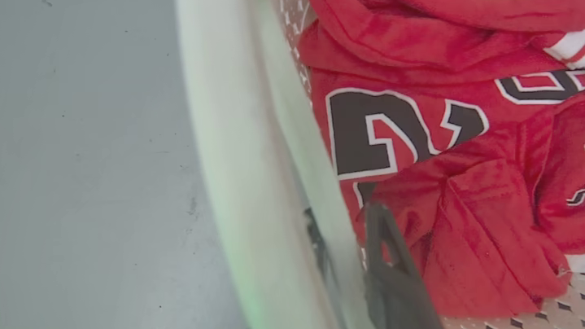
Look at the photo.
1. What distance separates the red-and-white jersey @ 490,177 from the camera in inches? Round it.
8 inches
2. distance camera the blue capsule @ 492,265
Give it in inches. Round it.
I can't tell, because I don't see any blue capsule.
